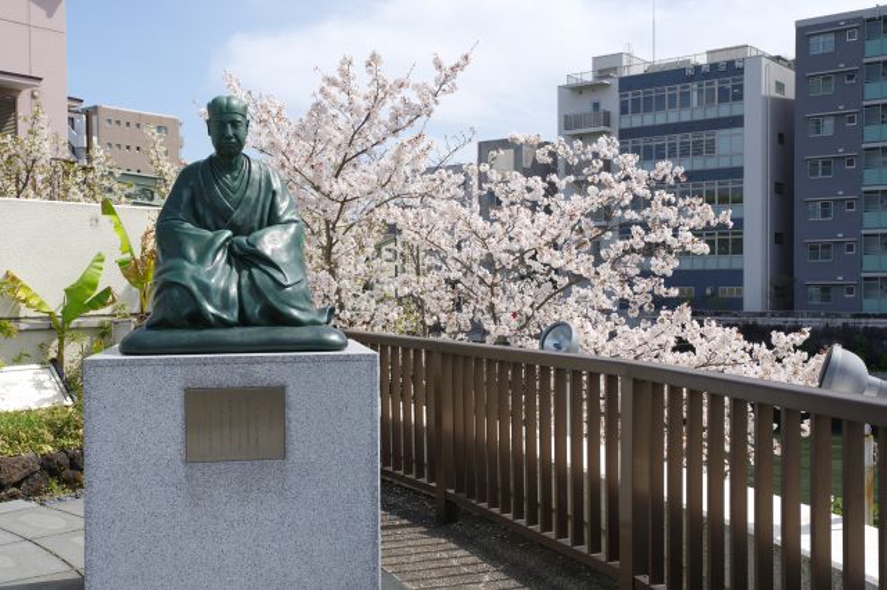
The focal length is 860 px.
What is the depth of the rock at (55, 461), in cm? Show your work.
Opposite edges: (41, 466), (69, 459)
Physical span ≈ 23.0 cm
Span in pixels = √((69 − 41)² + (466 − 459)²) = 29 px
Distance from the camera = focal length × physical span / span in pixels = 860 × 23.0 / 29 = 682.1 cm
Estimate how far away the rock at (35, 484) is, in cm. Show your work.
Opposite edges: (21, 491), (49, 479)
Physical span ≈ 24.3 cm
Span in pixels = √((49 − 21)² + (491 − 479)²) = 30 px
Distance from the camera = focal length × physical span / span in pixels = 860 × 24.3 / 30 = 696.6 cm
